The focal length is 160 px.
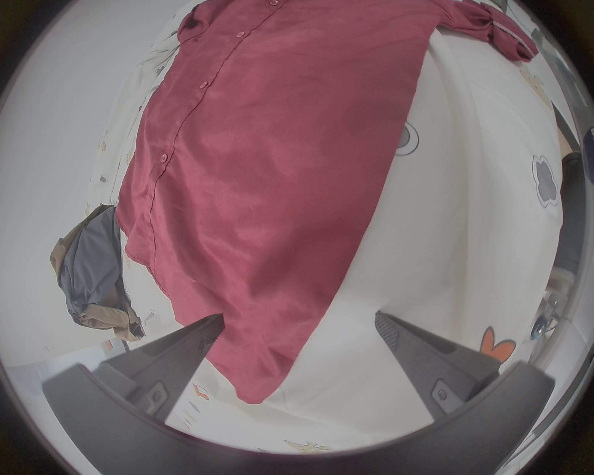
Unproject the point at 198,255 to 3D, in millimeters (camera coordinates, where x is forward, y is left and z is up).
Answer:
(128, 87, -15)

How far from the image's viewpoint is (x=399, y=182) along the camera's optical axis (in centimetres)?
7.8

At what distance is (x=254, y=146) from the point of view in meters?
0.105

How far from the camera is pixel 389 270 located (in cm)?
8.2

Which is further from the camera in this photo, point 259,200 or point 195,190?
point 195,190

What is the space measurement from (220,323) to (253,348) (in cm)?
4.3

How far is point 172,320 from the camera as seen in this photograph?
0.182 meters

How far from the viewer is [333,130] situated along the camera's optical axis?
0.084 meters

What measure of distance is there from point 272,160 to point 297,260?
0.222 ft

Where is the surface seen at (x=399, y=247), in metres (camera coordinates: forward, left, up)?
(0.079, -0.057, -0.005)

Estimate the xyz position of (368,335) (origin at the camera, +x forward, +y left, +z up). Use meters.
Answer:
(0.086, -0.044, -0.060)

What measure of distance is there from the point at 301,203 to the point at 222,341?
0.130m

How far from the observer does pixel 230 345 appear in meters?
0.115

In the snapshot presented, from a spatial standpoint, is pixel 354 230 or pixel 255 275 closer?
pixel 354 230

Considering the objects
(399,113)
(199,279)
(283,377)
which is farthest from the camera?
(199,279)

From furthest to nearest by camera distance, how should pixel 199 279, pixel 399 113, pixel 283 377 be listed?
pixel 199 279
pixel 283 377
pixel 399 113

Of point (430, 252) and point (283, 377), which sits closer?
point (430, 252)

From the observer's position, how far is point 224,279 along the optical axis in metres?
0.121

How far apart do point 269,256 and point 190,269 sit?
8.2 cm

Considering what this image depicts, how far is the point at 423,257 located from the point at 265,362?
13.0cm

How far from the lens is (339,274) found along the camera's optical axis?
0.089m

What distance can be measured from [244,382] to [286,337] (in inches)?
2.81

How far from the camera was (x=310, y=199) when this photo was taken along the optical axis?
9.2 centimetres
